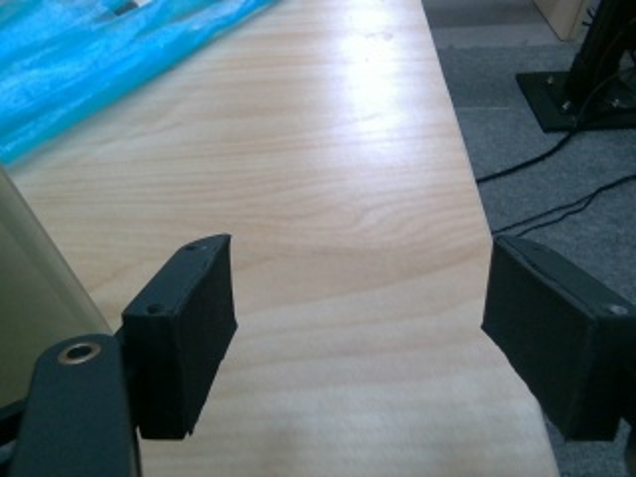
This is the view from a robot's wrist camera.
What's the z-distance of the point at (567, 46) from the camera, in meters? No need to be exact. It's 1.49 meters away.
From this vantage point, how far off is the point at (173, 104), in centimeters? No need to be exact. About 25 centimeters.
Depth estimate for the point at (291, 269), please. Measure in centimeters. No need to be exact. Roughly 17 centimeters from the viewpoint.
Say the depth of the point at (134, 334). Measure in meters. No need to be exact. That's 0.07 meters.
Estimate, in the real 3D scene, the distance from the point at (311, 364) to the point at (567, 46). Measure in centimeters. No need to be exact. roughly 176 centimeters
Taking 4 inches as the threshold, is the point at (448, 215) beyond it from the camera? yes
